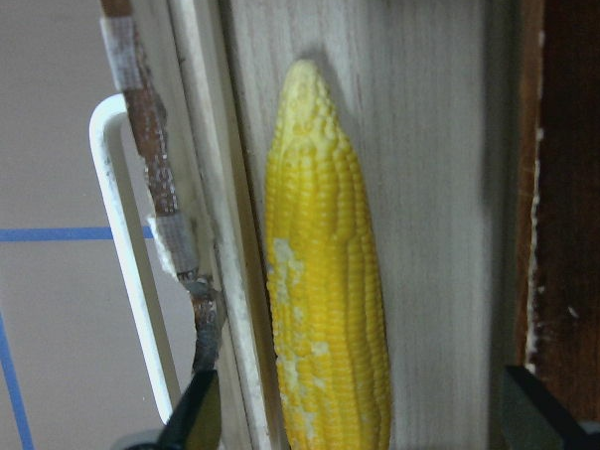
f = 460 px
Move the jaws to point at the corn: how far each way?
12 millimeters to the left and 31 millimeters up
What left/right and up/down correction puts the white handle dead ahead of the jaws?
93 millimeters to the left and 92 millimeters up
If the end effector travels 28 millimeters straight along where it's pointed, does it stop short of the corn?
no
